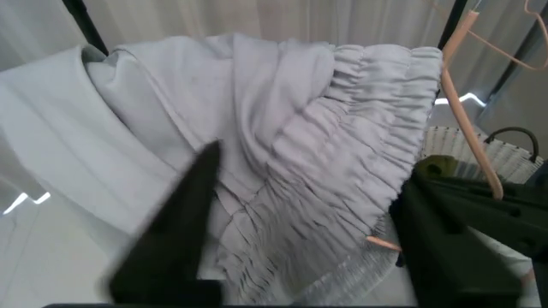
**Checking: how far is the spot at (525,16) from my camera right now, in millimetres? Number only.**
1364

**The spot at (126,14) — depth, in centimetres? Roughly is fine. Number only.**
100

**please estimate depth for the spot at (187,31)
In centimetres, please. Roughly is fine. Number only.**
109

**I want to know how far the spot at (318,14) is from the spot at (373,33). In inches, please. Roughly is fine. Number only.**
12

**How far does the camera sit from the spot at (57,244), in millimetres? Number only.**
1325

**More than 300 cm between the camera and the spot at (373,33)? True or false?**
false

